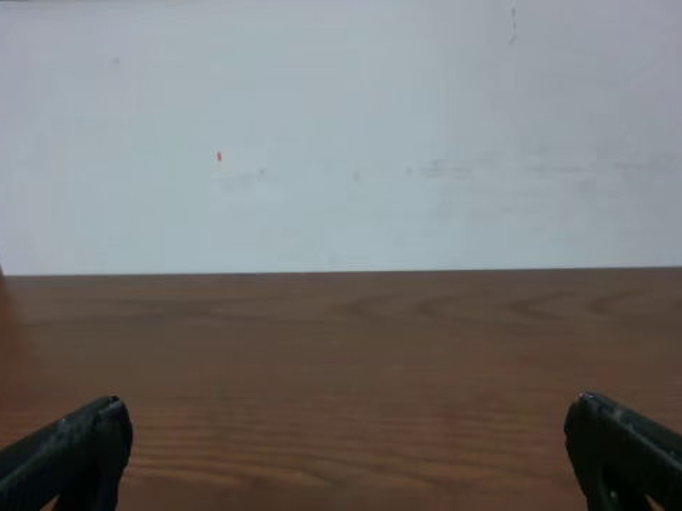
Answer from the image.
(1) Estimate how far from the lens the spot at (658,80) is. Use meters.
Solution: I'd say 0.534 meters.
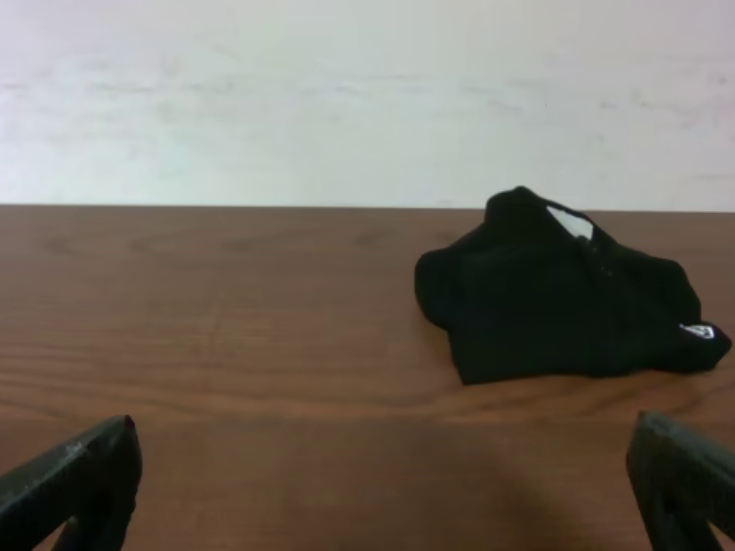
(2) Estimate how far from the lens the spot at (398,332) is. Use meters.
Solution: I'd say 0.403 meters.
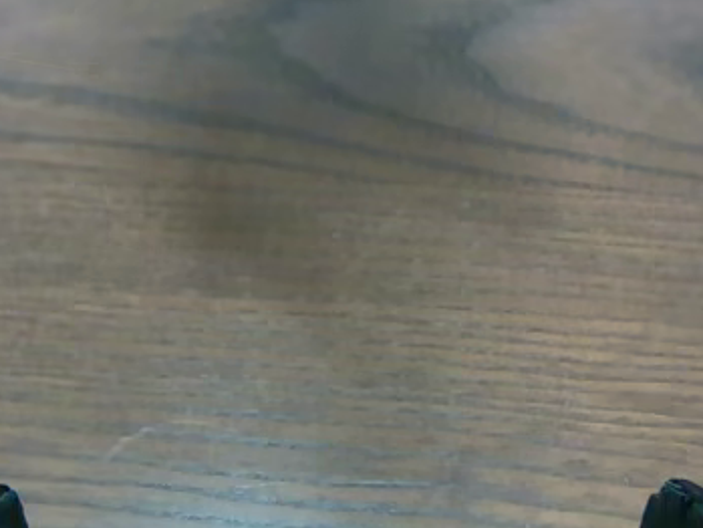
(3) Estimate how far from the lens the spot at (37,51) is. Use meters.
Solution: I'd say 0.270 meters.
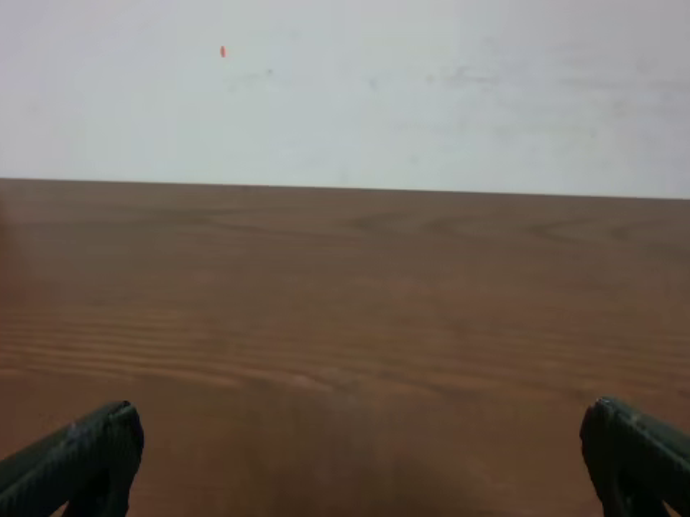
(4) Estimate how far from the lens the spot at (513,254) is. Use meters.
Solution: I'd say 0.472 meters.
